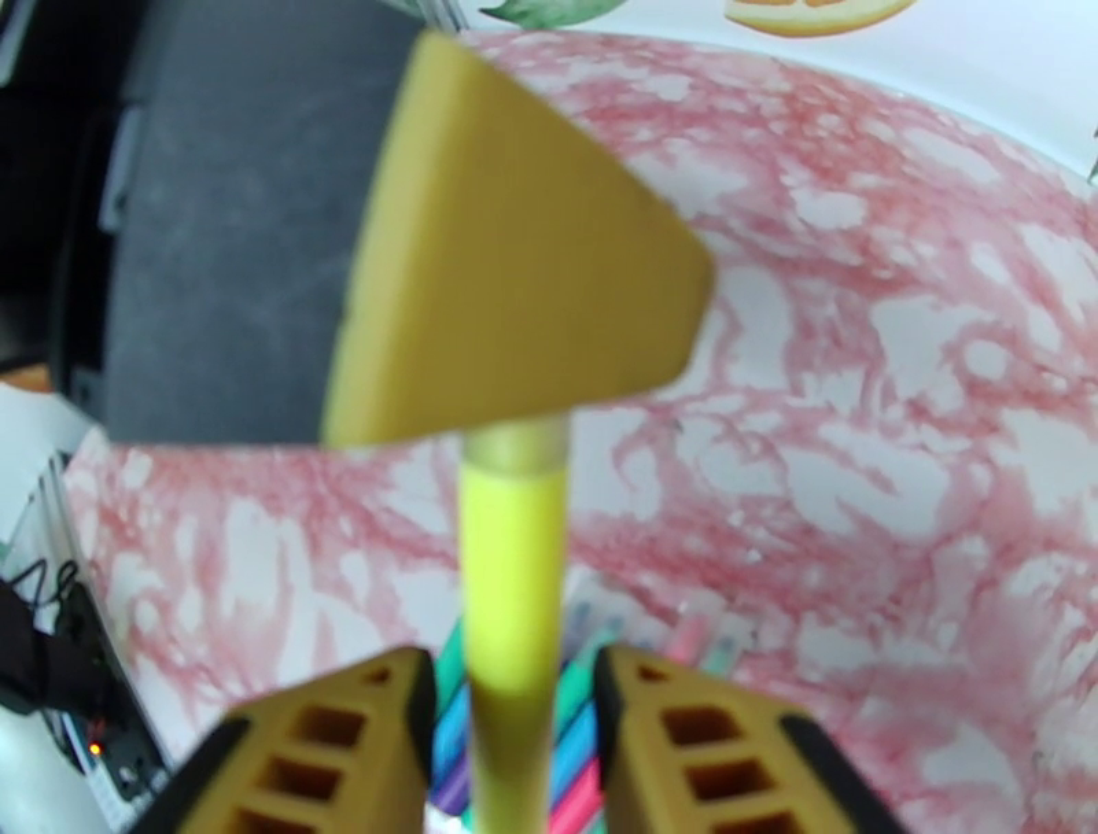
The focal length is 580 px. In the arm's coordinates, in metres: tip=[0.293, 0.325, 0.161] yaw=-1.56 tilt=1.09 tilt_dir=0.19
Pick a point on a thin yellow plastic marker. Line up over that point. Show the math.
Thin yellow plastic marker: pixel (512, 499)
Spot straight below the gripper: (530, 678)
Gap right in the image ≈ 0.009 m, after correcting for the viewing angle (in raw pixels, the point is left of the landing spot)
Gap up in the image ≈ 0.019 m
Image right, in the arm's axes = (cos(yaw), sin(yaw)) = (cos(-1.56), sin(-1.56)) = (0.011, -1.000)
Image up, in the arm's axes = (-sin(yaw), cos(yaw)) = (1.000, 0.011)
Move = gap right · image right + gap up · image up = 0.009 · (0.011, -1.000) + 0.019 · (1.000, 0.011) = (0.019, -0.009) m
New position = tip + move = (0.293, 0.325) + (0.019, -0.009) = (0.312, 0.316) m
Length of the move = √(0.019² + (-0.009)²) = 0.021 m
Lined up to begin with (within 0.02 m)? 0.021 ≥ 0.02, so no
